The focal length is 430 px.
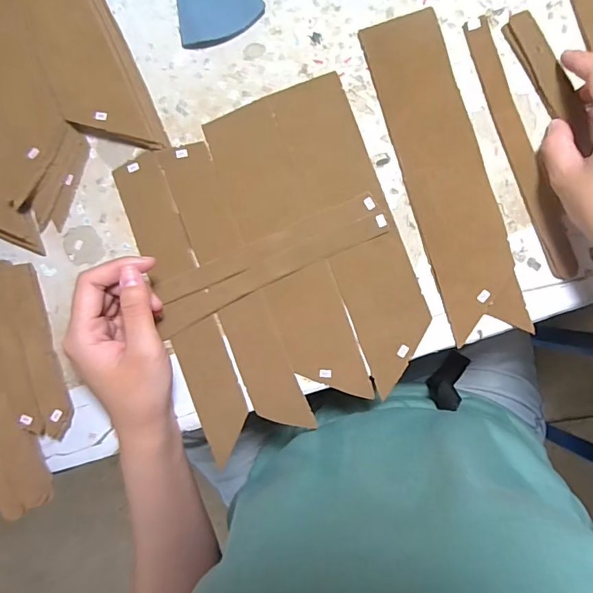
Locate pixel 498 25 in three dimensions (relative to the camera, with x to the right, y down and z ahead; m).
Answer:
(0.144, -0.193, 0.308)

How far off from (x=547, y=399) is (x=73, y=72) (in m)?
1.226

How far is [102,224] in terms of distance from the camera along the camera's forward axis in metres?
0.337

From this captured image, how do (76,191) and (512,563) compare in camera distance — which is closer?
(512,563)

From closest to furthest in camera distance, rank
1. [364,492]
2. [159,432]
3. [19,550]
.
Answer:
[364,492] → [159,432] → [19,550]

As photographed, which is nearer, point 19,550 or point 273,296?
point 273,296

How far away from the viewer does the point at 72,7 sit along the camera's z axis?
1.056ft

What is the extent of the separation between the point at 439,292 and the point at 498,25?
19.4 centimetres

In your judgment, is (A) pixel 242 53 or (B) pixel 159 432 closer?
(B) pixel 159 432

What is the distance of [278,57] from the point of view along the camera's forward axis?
1.075ft

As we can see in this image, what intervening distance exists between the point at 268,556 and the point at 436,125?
0.293 metres

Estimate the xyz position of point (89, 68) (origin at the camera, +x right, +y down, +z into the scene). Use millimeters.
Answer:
(-154, -169, 321)

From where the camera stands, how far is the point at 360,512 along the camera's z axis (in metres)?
0.235

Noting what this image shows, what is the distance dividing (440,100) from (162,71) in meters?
0.212

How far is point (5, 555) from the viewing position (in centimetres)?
136.8

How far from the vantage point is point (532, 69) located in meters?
0.302

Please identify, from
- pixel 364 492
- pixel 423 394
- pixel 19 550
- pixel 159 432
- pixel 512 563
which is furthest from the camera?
pixel 19 550

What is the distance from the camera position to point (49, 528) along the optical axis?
1.374m

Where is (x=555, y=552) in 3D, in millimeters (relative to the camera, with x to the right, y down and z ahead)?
(106, 105, 178)

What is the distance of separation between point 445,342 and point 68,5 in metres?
0.373

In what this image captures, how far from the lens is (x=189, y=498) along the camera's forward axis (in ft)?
1.075

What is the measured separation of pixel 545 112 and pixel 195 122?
254 millimetres

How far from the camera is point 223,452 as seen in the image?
0.325 meters
